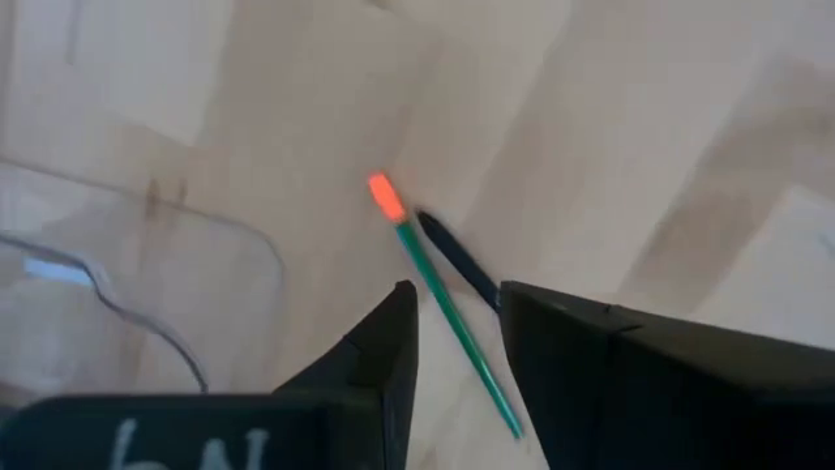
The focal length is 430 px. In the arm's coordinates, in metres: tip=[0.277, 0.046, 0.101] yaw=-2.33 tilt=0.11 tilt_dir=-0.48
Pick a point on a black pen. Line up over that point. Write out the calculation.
Black pen: pixel (455, 261)
Spot straight below the gripper: (444, 212)
Gap right in the picture ≈ 0.006 m
Gap up in the picture ≈ -0.026 m
Picture right, in the arm's axes = (cos(yaw), sin(yaw)) = (cos(-2.33), sin(-2.33)) = (-0.688, -0.725)
Picture up, in the arm's axes = (-sin(yaw), cos(yaw)) = (0.725, -0.688)
Move = gap right · picture right + gap up · picture up = 0.006 · (-0.688, -0.725) + (-0.026) · (0.725, -0.688) = (-0.023, 0.014) m
Target = tip + move = (0.277, 0.046) + (-0.023, 0.014) = (0.254, 0.060) m
Distance to move = √((-0.023)² + 0.014²) = 0.027 m
Lined up to begin with (within 0.02 m)? 0.027 ≥ 0.02, so no
